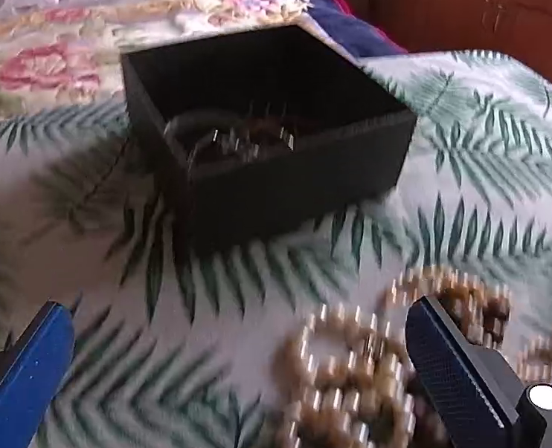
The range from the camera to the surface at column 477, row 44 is 1395 mm.
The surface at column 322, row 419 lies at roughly 160 mm from the camera.
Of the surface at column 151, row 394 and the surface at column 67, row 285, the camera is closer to the surface at column 151, row 394.
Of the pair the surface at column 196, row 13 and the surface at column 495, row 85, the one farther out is the surface at column 196, row 13.
